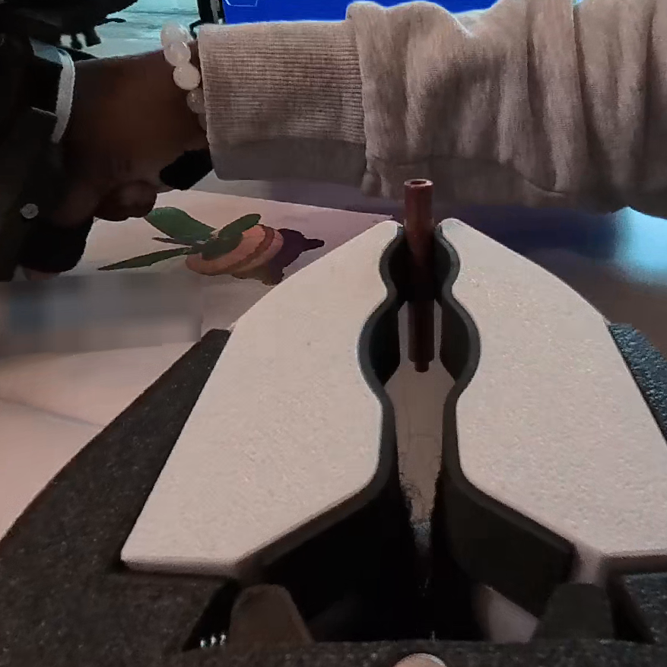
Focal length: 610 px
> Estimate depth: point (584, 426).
approximately 0.076 m
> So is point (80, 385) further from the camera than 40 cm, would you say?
no
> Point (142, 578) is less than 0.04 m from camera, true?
no
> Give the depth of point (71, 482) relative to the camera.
approximately 0.080 m
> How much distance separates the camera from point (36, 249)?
approximately 0.277 m
